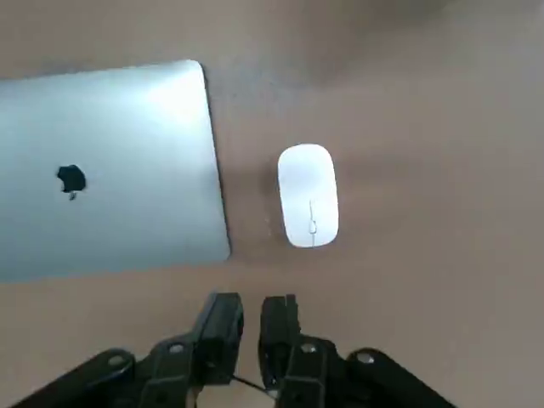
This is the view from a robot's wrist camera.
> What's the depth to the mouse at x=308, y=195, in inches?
approximately 14 inches
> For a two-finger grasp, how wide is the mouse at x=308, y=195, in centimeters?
approximately 6 centimeters
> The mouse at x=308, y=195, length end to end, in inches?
approximately 4 inches
